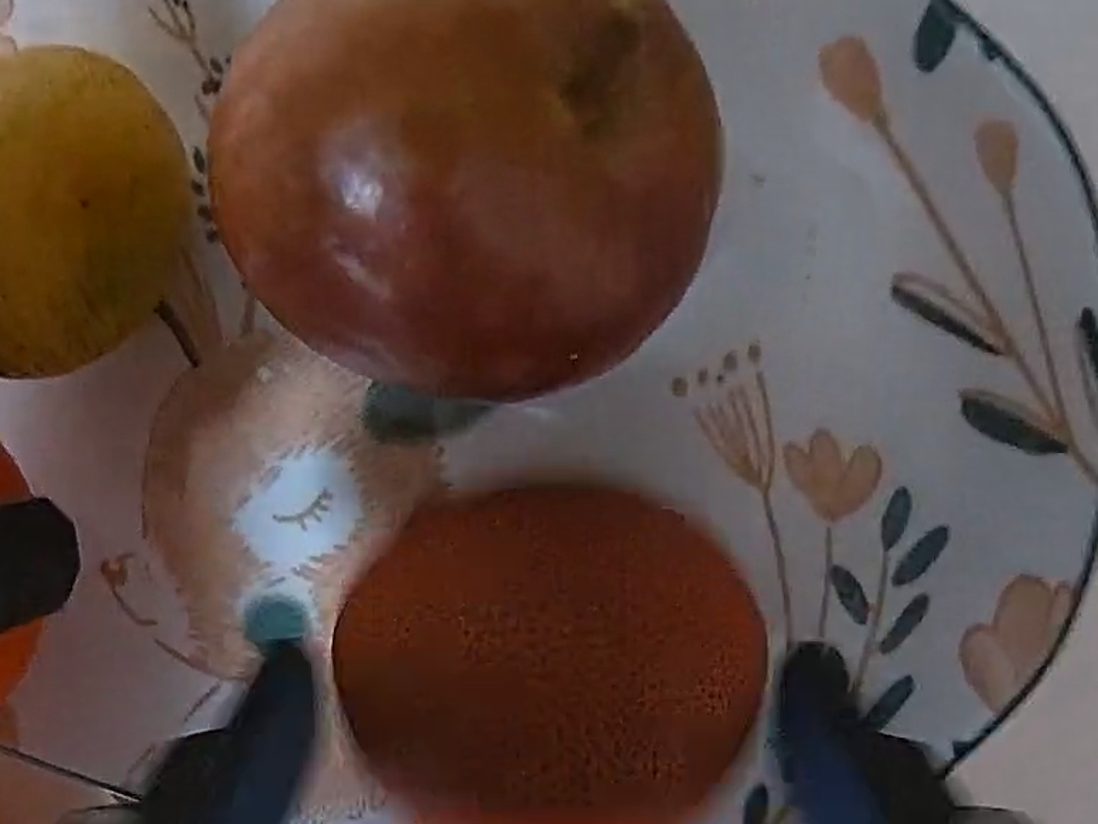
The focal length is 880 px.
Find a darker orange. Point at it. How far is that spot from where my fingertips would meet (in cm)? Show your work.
Where the fingertips would meet: pixel (549, 671), depth ≈ 12.9 cm
Darker orange: pixel (549, 659), depth ≈ 9.5 cm
Ahead = object depth - fingertip depth = 9.5 - 12.9 = -3.4 cm
Right of the fingertips ≈ 0.0 cm
Down from the fingertips ≈ -1.1 cm
Total distance = sqrt(ahead^2 + right^2 + down^2) = sqrt((-3.4)^2 + 0.0^2 + (-1.1)^2) = 3.6 cm
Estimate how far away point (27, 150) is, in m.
0.108
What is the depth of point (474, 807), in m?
0.099
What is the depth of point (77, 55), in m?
0.119
